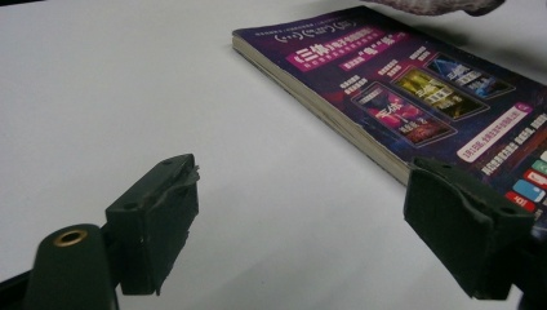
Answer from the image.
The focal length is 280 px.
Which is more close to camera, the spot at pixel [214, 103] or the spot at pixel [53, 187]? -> the spot at pixel [53, 187]
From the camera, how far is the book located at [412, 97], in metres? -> 0.214 m
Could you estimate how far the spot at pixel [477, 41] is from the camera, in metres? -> 0.305 m
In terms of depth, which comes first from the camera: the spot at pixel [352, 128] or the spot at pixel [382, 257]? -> the spot at pixel [382, 257]
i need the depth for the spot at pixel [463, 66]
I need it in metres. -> 0.251 m
